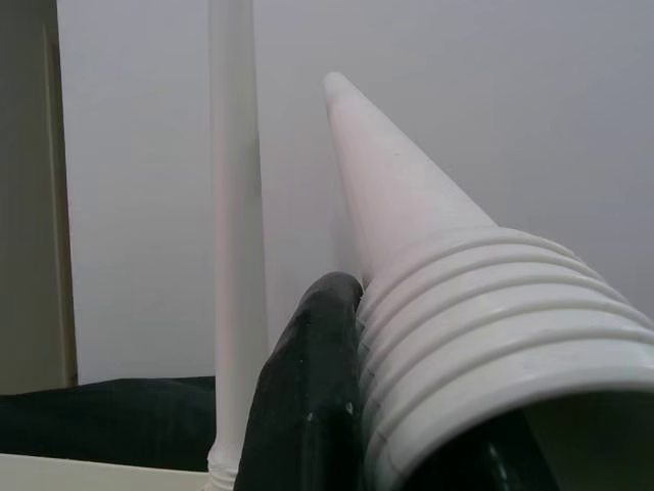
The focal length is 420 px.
Depth to the point at (459, 395), please. A rough figure will do. 7 cm
Please compute the straight-line distance between the point at (557, 324) and the point at (459, 395). A rough figure will do. 2 cm
Depth of the point at (366, 380) from the viewer? A rough figure will do. 7 cm
Looking at this photo, what's the depth of the point at (342, 320)? A rough figure will do. 7 cm
From the camera, how far is the point at (398, 306)? A rough figure will do. 7 cm
how far is the point at (457, 276) from the point at (342, 320) in real life
A rough figure will do. 2 cm
Distance of the point at (457, 276) from camera < 4 cm? Yes or no? no
